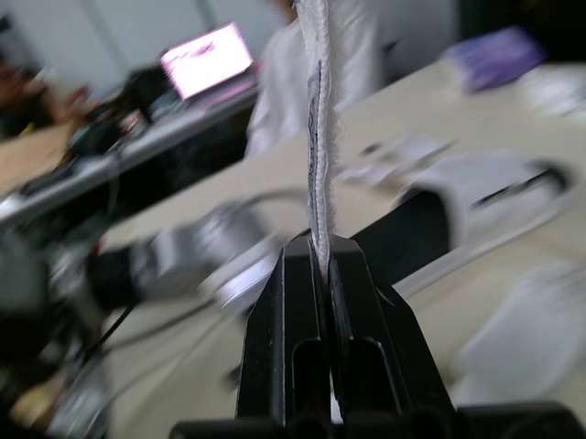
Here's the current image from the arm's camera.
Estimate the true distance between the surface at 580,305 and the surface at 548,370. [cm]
6.5cm
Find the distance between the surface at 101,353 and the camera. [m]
0.372m
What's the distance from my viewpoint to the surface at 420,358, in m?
0.062m
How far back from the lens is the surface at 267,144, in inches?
40.1in
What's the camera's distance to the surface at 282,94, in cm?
96.7cm
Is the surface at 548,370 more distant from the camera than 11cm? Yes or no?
yes
